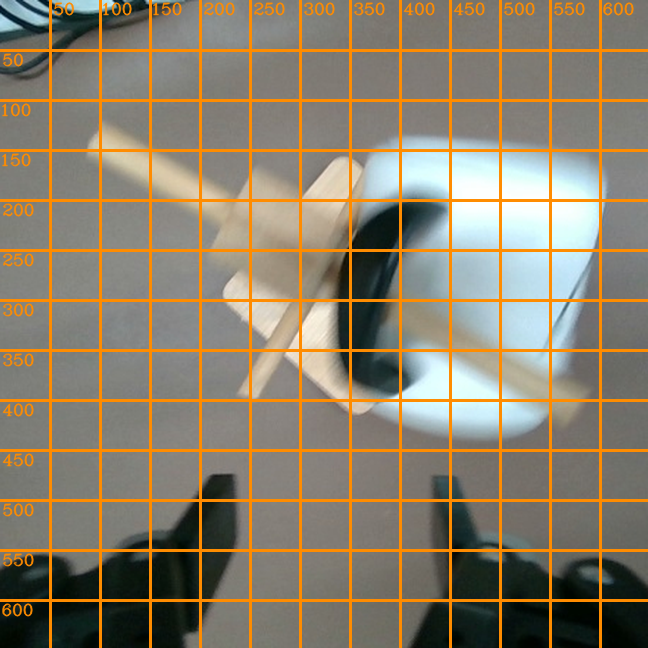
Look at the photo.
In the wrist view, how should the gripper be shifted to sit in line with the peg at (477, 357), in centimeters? right: 4.1 cm and up: 5.0 cm
